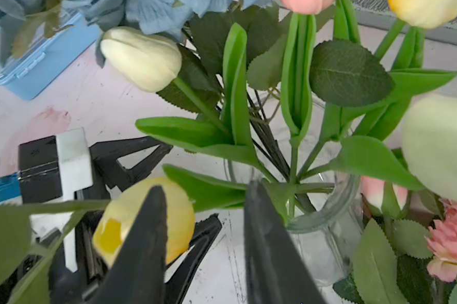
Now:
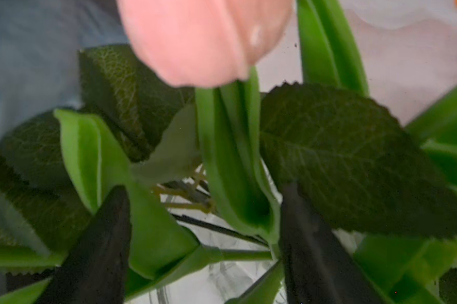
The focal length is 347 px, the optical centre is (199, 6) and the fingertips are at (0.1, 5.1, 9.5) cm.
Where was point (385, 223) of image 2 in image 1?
[360, 101]
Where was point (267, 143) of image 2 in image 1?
[312, 69]
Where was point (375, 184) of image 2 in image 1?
[358, 83]
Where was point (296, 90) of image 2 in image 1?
[329, 43]
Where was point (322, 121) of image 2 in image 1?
[339, 57]
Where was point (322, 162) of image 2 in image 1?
[334, 78]
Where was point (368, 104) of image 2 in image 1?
[359, 48]
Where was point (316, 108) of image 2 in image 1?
[337, 51]
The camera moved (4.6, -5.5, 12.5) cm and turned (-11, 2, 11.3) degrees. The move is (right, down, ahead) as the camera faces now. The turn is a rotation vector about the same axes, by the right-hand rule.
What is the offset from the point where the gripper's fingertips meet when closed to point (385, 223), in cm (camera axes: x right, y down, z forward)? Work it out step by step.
In image 1: (360, 101)
Lens distortion: small
With the camera's turn undone = (360, 101) rotated by (11, -2, -11.3) degrees = (350, 1)
Disparity in y = 1 − 223 = -222 px
Pixels from centre = 1 − 6 = -5 px
Depth = (focal length × move down − pixels from centre × move ahead) / disparity = (347 × (-5.5) − (-5) × 12.5) / (-222) = (-1908.5 − (-62.5)) / (-222) = -1846 / (-222) = 8.3 cm
Right of the camera ≈ 4.5 cm
Down from the camera ≈ 4.9 cm
Offset = (right, down, depth) − fingertips = (4.5, 4.9, 8.3) − (0.1, 5.1, 9.5) = (4.4, -0.2, -1.2) cm
Between the fingers? maybe
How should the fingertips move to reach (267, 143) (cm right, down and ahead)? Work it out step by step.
In image 1: (312, 69)
Lens distortion: small
With the camera's turn undone = (312, 69) rotated by (11, -2, -11.3) degrees = (301, -20)
Disparity in y = -20 − 143 = -163 px
Pixels from centre = -20 − 6 = -26 px
Depth = (focal length × move down − pixels from centre × move ahead) / disparity = (347 × (-5.5) − (-26) × 12.5) / (-163) = (-1908.5 − (-325)) / (-163) = -1583.5 / (-163) = 9.7 cm
Right of the camera ≈ 1.9 cm
Down from the camera ≈ 3.6 cm
Offset = (right, down, depth) − fingertips = (1.9, 3.6, 9.7) − (0.1, 5.1, 9.5) = (1.8, -1.5, 0.2) cm
Between the fingers? maybe
